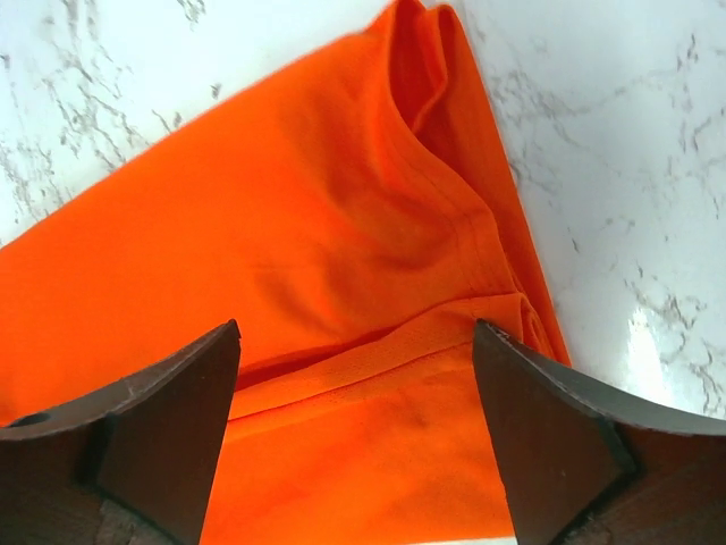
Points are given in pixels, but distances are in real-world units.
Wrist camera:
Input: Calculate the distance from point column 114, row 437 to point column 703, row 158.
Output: Approximately 6.7 inches.
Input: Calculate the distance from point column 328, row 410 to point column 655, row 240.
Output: Approximately 5.4 inches.
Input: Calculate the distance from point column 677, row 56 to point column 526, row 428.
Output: Approximately 4.7 inches.
